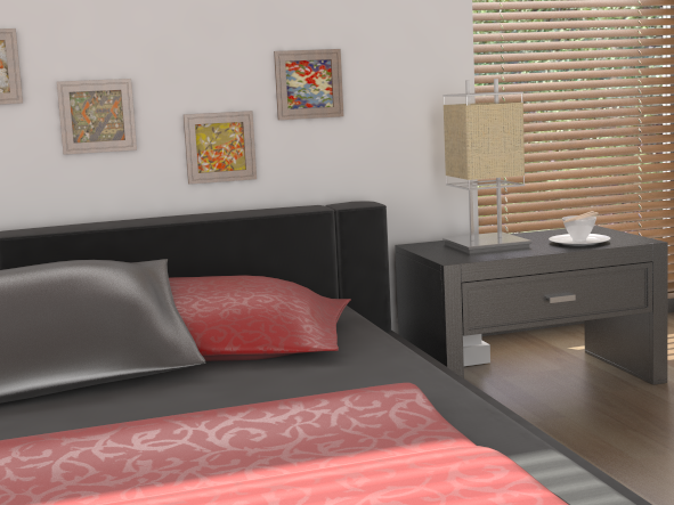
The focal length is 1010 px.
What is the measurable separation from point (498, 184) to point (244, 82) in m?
0.80

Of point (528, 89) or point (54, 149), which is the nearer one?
point (54, 149)

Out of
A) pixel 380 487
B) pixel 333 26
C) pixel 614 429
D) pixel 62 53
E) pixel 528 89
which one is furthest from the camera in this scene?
pixel 528 89

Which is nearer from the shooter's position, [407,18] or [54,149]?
[54,149]

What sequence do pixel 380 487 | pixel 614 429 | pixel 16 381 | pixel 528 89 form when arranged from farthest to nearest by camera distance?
pixel 528 89 → pixel 614 429 → pixel 16 381 → pixel 380 487

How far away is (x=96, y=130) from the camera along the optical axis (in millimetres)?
2849

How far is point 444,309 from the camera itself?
9.01ft

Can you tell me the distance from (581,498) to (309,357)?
37.1 inches

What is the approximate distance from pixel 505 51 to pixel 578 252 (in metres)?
0.99

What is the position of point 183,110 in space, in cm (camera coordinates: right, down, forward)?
(-44, -41, 291)

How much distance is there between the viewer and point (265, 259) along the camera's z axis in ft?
9.33

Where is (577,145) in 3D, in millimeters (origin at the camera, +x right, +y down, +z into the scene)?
(858, -382, 3578)

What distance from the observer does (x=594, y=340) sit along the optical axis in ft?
10.7

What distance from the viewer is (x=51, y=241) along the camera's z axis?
8.79ft

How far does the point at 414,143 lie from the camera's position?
3115 mm

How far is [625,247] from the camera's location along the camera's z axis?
2868 mm

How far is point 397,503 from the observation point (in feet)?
4.48

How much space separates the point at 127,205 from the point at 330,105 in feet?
2.18

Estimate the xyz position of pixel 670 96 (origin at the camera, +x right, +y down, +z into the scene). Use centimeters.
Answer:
(122, -57, 367)

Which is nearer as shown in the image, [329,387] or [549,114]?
[329,387]

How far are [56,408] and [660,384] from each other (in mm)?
1778

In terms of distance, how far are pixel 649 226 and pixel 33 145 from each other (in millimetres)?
2192

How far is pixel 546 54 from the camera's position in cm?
351
